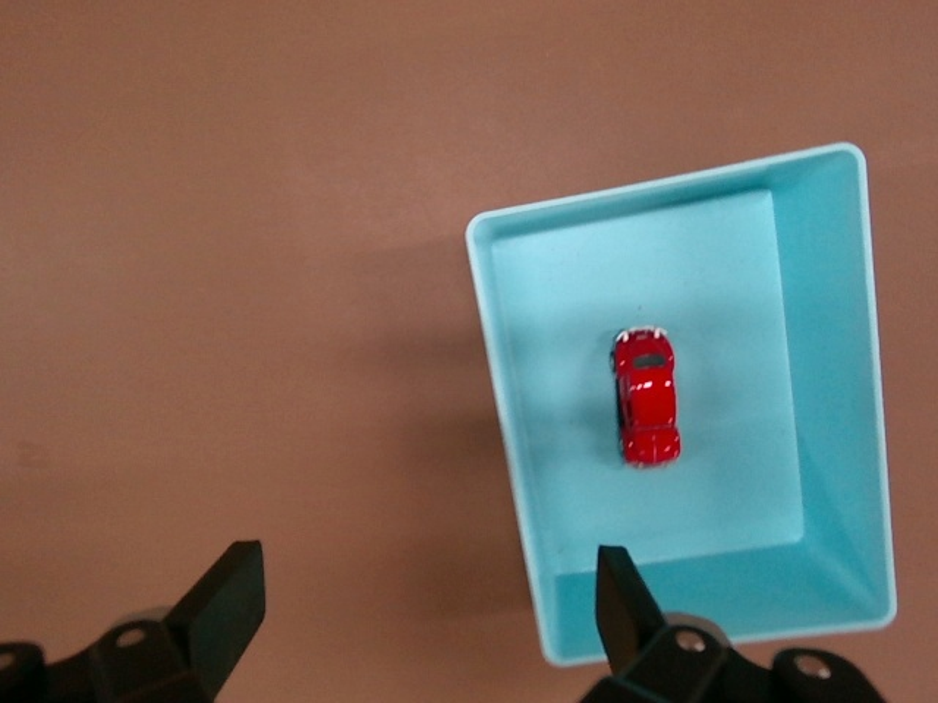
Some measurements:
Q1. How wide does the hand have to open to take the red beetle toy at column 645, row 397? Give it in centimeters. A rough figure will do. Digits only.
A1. 4

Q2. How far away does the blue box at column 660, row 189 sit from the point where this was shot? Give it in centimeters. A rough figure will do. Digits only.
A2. 36

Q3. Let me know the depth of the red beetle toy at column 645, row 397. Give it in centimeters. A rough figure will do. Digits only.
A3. 42

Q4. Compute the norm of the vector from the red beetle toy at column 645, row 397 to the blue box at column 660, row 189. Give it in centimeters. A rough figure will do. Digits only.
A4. 15

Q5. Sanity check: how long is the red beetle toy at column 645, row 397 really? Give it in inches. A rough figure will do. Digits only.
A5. 4

